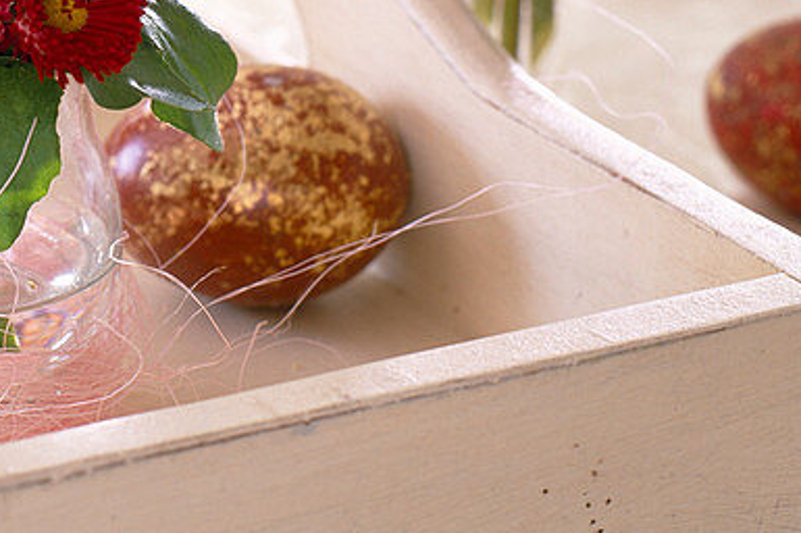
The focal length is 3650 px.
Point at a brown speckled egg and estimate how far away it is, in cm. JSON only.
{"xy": [265, 188], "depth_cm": 71.7}
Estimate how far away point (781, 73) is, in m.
0.788
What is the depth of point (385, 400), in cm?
59.8
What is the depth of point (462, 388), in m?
0.603
